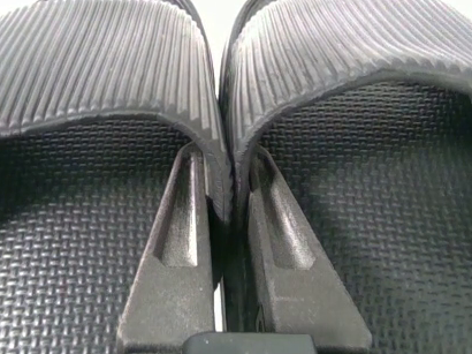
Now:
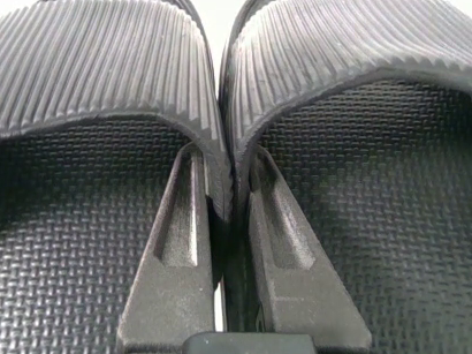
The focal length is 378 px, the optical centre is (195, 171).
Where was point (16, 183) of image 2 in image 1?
moved
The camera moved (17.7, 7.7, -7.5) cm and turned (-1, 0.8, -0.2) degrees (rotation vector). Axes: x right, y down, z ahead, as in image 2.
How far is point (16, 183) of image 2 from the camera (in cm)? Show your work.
In image 1: it moved, so can't triangulate
Depth by eye ≈ 14.5 cm
